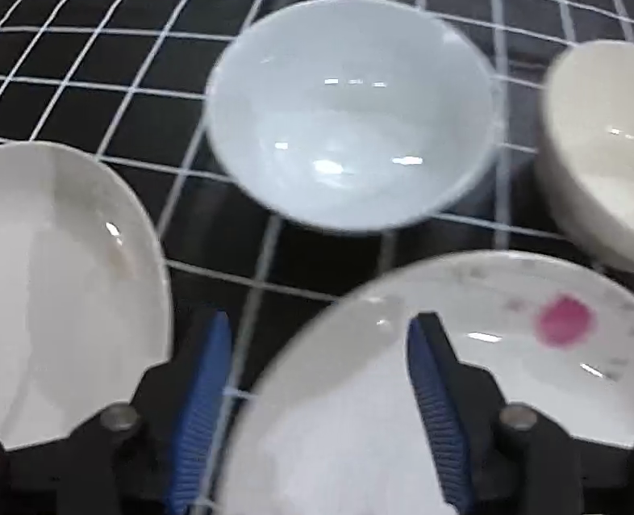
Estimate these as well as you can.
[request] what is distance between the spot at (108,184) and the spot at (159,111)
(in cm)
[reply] roughly 7.2 centimetres
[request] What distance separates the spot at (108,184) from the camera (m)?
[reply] 0.195 metres or so.
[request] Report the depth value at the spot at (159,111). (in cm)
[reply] About 24.9 centimetres.
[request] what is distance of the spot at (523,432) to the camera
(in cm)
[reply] Approximately 7.5 centimetres.
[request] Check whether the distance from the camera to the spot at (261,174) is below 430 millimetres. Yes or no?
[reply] yes
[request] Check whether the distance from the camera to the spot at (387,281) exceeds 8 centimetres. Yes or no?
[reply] yes
